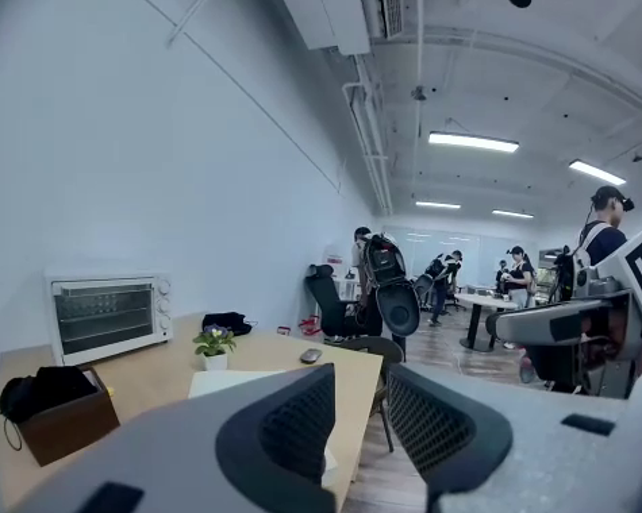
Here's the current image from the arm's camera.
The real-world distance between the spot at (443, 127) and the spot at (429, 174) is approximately 179 cm.
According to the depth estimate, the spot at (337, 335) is 204 cm from the camera.
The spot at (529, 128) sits 189 cm from the camera.
